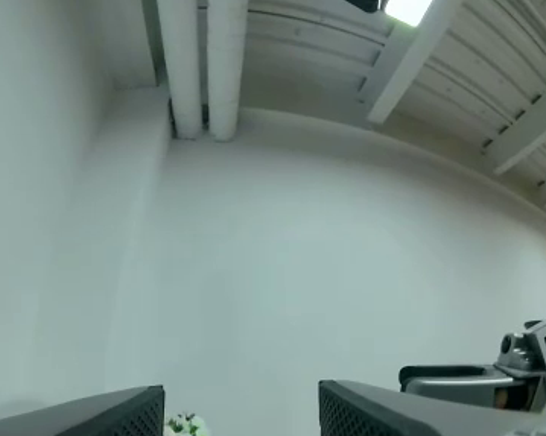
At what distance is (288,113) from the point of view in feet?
4.907

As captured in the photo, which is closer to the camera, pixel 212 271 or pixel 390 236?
pixel 212 271

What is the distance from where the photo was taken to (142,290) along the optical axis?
3.091ft

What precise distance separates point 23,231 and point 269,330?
1156mm

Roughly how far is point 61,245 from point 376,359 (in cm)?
165.5

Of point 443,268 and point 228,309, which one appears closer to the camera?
point 228,309

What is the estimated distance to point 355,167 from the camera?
5.098ft

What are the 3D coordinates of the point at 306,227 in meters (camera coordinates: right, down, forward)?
(0.185, 0.048, 1.286)

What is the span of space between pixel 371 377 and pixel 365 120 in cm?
162.3

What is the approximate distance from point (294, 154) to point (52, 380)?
1.741m

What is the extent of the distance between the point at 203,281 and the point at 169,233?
1.040 ft

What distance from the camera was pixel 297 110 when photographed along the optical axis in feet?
4.993

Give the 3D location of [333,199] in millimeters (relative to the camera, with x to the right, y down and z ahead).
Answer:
(364, -113, 1405)

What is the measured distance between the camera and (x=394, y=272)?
4.215 ft

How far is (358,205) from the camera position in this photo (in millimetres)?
1425

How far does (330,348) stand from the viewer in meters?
1.022

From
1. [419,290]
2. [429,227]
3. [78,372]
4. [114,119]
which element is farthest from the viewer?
[429,227]

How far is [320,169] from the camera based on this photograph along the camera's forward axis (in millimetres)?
1485

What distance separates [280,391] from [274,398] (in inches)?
1.82

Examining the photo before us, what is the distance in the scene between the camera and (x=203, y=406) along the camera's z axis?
0.776 meters

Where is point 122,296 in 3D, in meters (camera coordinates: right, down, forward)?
(-0.607, 0.306, 0.762)

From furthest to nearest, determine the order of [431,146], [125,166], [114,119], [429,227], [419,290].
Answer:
[431,146]
[429,227]
[419,290]
[114,119]
[125,166]

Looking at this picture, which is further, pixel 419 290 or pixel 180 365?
pixel 419 290
